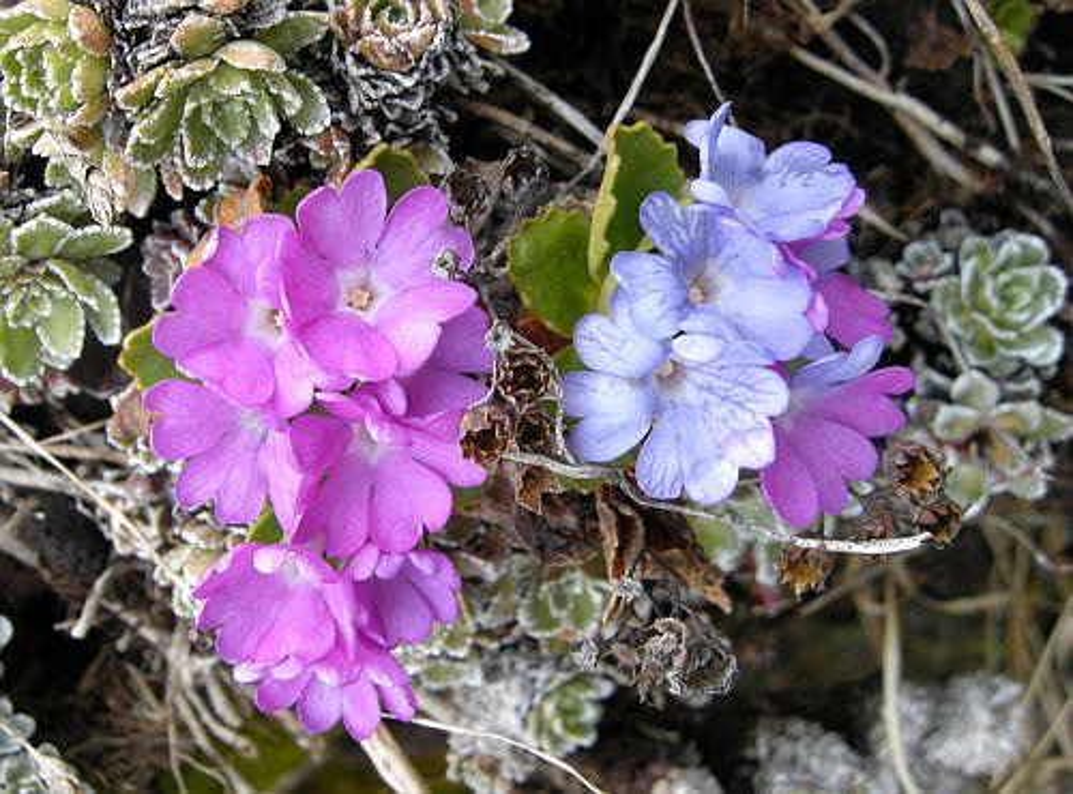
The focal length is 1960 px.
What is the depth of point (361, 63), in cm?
25.0
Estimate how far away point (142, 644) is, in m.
0.305
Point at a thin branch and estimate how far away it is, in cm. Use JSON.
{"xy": [722, 518], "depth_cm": 24.3}
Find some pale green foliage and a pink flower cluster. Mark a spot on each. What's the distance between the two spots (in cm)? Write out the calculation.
Pale green foliage: pixel (222, 99), depth ≈ 24.5 cm
Pink flower cluster: pixel (325, 436), depth ≈ 22.5 cm
Offset across the image ≈ 4.5 cm
Depth offset = 24.5 − 22.5 = 2.0 cm
Straight-line distance = √(offset across the image² + depth offset²) = √(4.5² + 2.0²) = 4.9 cm
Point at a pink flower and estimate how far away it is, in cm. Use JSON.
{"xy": [372, 277], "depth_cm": 23.2}
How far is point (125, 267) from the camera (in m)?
0.271
